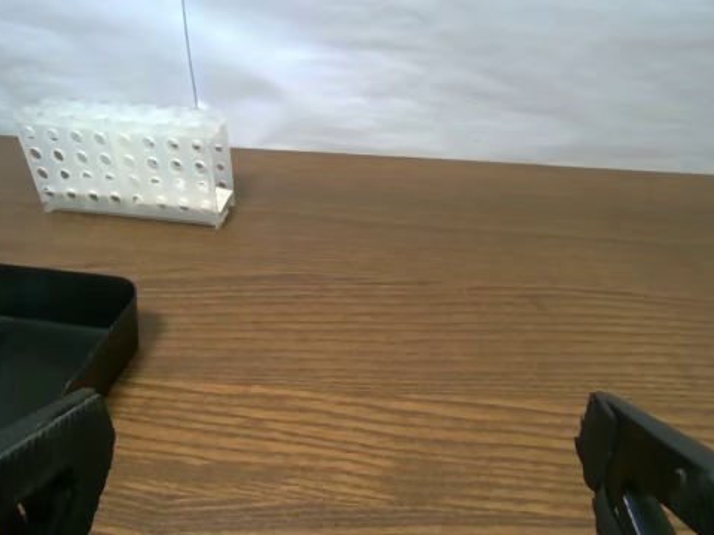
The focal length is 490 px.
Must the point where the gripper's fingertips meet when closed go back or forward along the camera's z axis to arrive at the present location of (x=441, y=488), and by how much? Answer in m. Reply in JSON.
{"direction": "forward", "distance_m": 0.157}

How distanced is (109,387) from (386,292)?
205 mm

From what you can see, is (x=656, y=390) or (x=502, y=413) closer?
(x=502, y=413)

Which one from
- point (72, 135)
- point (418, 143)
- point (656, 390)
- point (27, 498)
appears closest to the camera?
point (27, 498)

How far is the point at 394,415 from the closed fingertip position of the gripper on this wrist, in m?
0.203

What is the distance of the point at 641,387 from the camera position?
0.321 metres

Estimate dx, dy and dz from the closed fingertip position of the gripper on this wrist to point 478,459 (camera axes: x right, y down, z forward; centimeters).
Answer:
(6.9, 7.7, 17.1)

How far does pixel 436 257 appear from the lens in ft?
1.409

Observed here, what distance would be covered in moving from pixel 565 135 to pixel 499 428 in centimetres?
43.2

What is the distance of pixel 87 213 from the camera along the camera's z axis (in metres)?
0.461

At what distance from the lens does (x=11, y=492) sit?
6.8 cm

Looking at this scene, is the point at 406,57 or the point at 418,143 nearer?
the point at 406,57

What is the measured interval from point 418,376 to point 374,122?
36.9 cm

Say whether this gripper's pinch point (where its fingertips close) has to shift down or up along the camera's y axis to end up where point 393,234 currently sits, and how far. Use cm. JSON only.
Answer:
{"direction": "up", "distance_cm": 6.1}

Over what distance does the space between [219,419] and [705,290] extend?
1.329 ft

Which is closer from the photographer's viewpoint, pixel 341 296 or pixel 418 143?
pixel 341 296

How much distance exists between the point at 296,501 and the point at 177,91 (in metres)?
0.500

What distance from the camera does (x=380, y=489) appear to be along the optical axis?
251 millimetres

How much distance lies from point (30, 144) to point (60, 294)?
0.611ft

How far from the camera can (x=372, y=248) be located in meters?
0.435

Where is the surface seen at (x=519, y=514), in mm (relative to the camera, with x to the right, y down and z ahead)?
(82, 126, 245)

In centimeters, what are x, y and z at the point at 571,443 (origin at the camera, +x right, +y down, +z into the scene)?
(12.4, 10.2, 28.1)

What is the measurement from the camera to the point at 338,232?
1.496 feet

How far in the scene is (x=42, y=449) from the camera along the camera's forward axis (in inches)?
2.94

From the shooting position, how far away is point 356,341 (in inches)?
13.34

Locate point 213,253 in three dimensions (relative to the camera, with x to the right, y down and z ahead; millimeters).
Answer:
(-125, -12, 419)

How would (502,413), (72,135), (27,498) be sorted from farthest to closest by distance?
(72,135) → (502,413) → (27,498)
